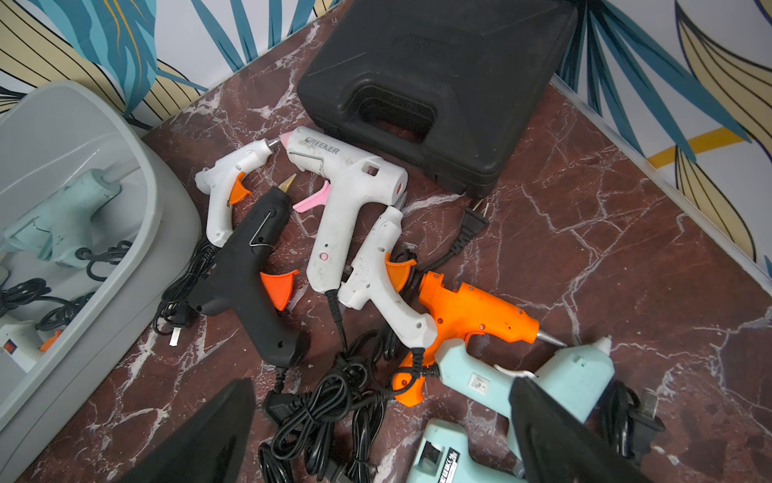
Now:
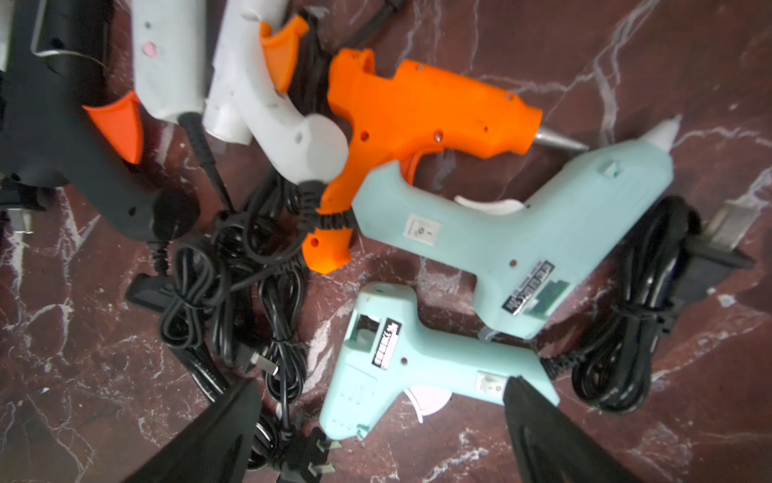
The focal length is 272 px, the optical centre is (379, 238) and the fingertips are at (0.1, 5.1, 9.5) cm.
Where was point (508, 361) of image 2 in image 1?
out of view
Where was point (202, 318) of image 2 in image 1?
[310, 434]
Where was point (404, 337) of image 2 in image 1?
[461, 466]
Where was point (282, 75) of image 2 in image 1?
[399, 284]
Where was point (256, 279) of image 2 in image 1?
[362, 405]
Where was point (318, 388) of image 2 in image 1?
out of view
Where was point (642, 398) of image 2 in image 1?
out of view
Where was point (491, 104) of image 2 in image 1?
[511, 314]
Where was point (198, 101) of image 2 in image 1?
[338, 283]
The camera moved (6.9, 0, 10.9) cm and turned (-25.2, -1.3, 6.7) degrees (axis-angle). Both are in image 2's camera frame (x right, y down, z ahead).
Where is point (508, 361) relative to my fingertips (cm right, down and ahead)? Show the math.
In image 1: out of view, so can't triangulate
Depth ≈ 14.5 cm
Right of the camera ≈ 6.9 cm
Down from the camera ≈ 6.1 cm
Offset = (right, down, depth) - fingertips = (6.9, 6.1, 14.5) - (0.1, 5.1, 9.5) = (6.8, 1.0, 5.0) cm
Is that point where the fingertips would close? no
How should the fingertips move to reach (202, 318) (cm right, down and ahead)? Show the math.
In image 1: (310, 434)
Lens distortion: small
With the camera's turn undone = (310, 434) rotated by (25.2, 1.3, -6.7) degrees = (341, 293)
Parallax in x = 341 - 202 = 139 px
Pixels from centre = 341 - 379 = -38 px
Depth = (focal length × move right - pixels from centre × move ahead) / parallax = (272 × 6.9 - (-38) × 10.9) / 139 = (1876.8 - (-414.2)) / 139 = 2291 / 139 = 16.5 cm
Right of the camera ≈ -10.8 cm
Down from the camera ≈ 4.6 cm
Offset = (right, down, depth) - fingertips = (-10.8, 4.6, 16.5) - (0.1, 5.1, 9.5) = (-10.9, -0.5, 7.0) cm
Is that point where the fingertips would close? no
